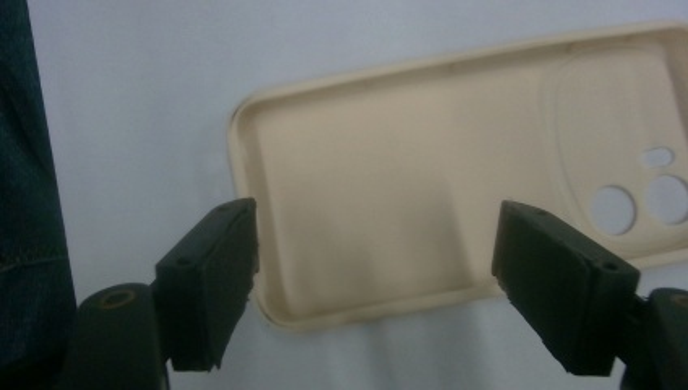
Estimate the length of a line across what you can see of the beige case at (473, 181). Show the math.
Physical size: about 8.7 cm
Opposite edges: (451, 57), (494, 295)
Size in pixels = sqrt((494 - 451)^2 + (295 - 57)^2) = 242 px
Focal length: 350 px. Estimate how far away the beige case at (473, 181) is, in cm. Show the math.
Depth = focal length * physical size / size in pixels = 350 * 8.7 / 242 = 12.6 cm
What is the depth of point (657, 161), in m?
0.126
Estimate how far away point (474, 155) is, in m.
0.127
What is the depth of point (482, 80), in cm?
12.9
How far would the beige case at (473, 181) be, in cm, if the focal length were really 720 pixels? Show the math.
Depth = focal length * physical size / size in pixels = 720 * 8.7 / 242 = 25.9 cm
